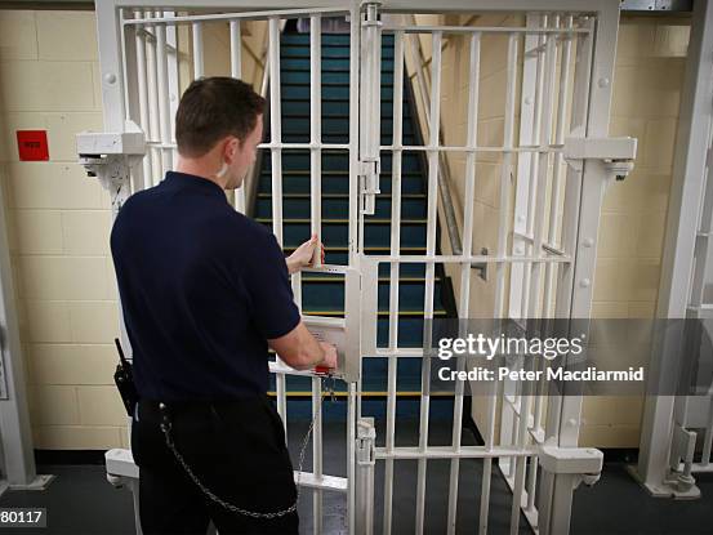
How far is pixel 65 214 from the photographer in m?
2.49

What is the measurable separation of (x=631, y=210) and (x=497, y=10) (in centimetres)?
142

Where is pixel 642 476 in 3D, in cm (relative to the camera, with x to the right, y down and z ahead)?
(143, 104, 259)

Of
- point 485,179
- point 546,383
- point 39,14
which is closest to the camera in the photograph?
point 546,383

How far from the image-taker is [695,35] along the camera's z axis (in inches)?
90.0

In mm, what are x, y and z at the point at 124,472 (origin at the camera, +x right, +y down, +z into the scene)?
(-780, 689, 1729)

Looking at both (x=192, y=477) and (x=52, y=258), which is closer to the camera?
(x=192, y=477)

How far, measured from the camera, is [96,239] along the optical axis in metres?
2.52

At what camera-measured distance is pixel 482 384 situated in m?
2.57

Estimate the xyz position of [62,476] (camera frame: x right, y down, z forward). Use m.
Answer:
(-1.50, 1.07, 2.63)

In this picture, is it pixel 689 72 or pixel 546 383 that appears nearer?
pixel 546 383

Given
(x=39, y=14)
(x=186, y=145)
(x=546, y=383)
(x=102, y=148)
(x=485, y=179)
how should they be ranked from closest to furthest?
(x=186, y=145), (x=102, y=148), (x=546, y=383), (x=39, y=14), (x=485, y=179)

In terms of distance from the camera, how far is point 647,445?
2560mm

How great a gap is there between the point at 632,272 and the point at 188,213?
2256 mm

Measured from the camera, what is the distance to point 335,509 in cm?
237

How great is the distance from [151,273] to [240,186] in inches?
17.0

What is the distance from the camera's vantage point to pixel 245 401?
130 cm

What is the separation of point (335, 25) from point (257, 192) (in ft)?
11.5

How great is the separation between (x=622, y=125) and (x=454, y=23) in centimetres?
139

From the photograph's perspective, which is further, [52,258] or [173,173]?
[52,258]

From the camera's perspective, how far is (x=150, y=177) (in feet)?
5.73

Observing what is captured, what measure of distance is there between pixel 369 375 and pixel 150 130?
1859mm

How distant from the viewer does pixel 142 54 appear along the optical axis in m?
1.70
